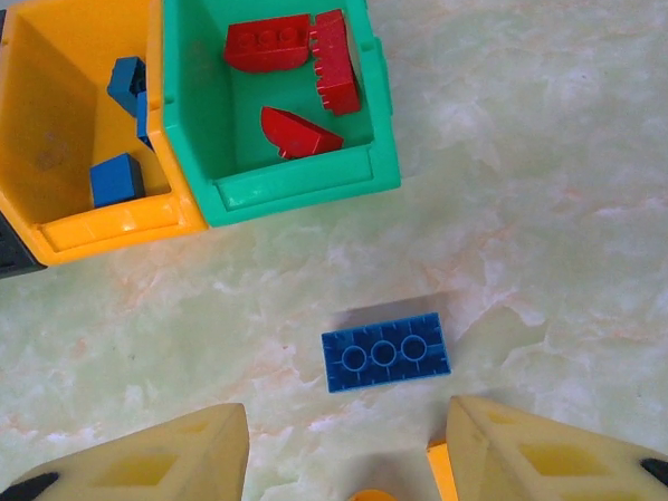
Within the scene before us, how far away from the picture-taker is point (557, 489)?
57 mm

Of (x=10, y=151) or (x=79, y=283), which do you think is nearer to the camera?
(x=10, y=151)

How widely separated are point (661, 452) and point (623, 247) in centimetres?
10.5

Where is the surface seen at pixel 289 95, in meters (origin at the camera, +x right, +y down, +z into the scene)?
(-0.032, -0.114, 0.320)

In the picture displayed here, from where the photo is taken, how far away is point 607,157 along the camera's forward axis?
0.256 meters

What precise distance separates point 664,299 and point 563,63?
6.34 inches

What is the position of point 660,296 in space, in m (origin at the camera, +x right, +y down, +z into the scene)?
(0.174, 0.024, 0.227)

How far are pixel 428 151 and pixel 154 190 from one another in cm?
19.8

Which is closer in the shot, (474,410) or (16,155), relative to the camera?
(474,410)

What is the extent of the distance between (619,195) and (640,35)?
4.54 inches

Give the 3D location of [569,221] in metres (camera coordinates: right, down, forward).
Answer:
(0.137, -0.017, 0.250)

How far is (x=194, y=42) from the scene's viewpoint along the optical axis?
278 millimetres

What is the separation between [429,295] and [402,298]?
0.016m

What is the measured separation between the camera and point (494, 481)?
6.7 centimetres

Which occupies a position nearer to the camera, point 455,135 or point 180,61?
point 180,61

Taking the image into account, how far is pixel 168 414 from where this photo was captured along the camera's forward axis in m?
0.270

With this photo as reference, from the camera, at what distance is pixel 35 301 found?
0.319 m

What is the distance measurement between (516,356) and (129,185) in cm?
27.5

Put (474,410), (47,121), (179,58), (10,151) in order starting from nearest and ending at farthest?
(474,410), (179,58), (10,151), (47,121)

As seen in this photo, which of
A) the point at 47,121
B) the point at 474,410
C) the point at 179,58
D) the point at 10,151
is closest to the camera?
the point at 474,410

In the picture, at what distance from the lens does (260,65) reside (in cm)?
31.9

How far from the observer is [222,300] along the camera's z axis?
28.5 cm

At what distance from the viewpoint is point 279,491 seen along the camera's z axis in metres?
0.241
